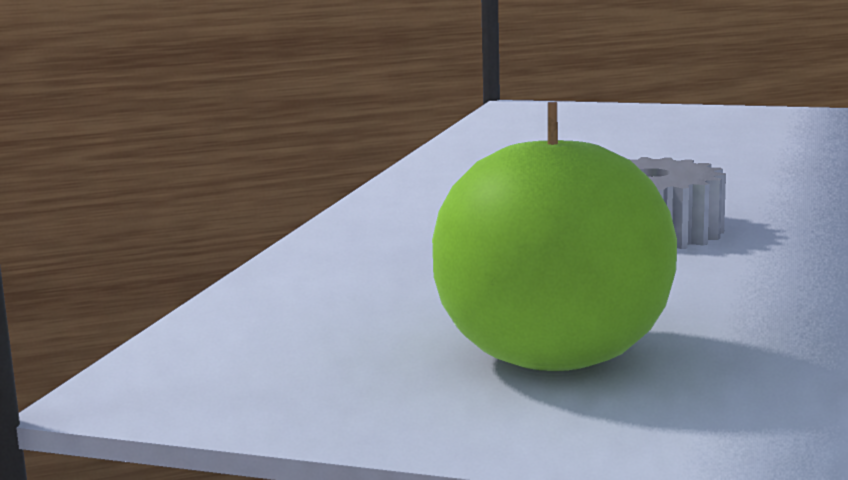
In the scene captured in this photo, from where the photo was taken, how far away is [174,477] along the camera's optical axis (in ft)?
2.97

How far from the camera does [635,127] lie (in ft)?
2.05

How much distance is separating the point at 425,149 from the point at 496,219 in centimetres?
28.8

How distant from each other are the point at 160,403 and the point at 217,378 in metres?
0.02

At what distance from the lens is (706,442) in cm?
28.8

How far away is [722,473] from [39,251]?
64.5 centimetres

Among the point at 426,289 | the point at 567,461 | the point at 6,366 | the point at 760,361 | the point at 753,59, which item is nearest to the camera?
the point at 567,461

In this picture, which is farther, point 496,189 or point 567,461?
point 496,189

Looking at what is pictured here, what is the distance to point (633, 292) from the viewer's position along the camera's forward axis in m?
0.31

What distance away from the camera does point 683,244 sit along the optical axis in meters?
0.43

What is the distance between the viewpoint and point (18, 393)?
0.86m

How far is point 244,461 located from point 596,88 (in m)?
0.68

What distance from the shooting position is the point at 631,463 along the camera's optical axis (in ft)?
0.92

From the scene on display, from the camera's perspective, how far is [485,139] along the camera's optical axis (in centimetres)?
60.9

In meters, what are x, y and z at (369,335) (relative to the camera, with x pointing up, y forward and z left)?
(-0.026, 0.360, 0.015)

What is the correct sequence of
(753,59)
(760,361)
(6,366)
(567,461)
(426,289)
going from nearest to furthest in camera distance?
(567,461)
(6,366)
(760,361)
(426,289)
(753,59)

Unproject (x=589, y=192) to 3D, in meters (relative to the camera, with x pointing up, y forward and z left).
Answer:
(0.011, 0.306, -0.038)

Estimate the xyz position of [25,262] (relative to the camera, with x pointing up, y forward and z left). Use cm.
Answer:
(-1.4, 83.9, 25.3)

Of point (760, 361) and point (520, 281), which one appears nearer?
point (520, 281)

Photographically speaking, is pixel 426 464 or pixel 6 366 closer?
pixel 426 464

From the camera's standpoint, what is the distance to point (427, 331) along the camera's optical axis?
36.2 centimetres

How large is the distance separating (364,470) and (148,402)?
0.07 meters

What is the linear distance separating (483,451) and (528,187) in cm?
6.2
